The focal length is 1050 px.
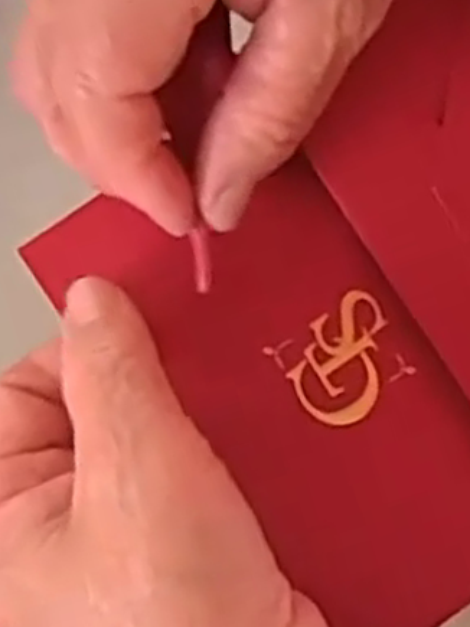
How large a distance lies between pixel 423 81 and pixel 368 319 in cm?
6.2

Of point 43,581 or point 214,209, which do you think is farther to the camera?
point 214,209

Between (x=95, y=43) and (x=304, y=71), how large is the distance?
0.156 feet

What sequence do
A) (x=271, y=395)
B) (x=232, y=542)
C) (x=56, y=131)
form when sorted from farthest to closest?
(x=271, y=395), (x=56, y=131), (x=232, y=542)

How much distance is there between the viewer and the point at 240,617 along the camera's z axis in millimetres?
201

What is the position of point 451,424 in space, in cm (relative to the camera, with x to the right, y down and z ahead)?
(5.5, 2.8, 26.3)

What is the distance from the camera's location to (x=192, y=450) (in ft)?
0.694

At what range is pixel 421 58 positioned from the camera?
26.2 centimetres

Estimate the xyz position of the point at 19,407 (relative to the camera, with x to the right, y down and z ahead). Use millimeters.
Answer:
(-50, 22, 244)

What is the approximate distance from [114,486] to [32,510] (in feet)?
0.083

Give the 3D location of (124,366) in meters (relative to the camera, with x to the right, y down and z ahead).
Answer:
(-0.023, 0.011, 0.222)

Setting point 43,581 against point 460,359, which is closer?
point 43,581

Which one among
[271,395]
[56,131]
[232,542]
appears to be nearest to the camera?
[232,542]

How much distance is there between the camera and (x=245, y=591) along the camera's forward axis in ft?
0.670

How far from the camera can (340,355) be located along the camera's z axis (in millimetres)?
259

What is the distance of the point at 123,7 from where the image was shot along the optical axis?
7.88 inches

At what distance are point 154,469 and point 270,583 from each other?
32mm

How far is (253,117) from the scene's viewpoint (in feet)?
0.747

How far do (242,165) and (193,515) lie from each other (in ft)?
0.255

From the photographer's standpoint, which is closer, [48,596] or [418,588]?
[48,596]

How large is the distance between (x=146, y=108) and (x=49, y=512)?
0.085 meters

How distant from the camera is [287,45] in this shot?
0.224 meters

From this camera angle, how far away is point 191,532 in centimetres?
20.3
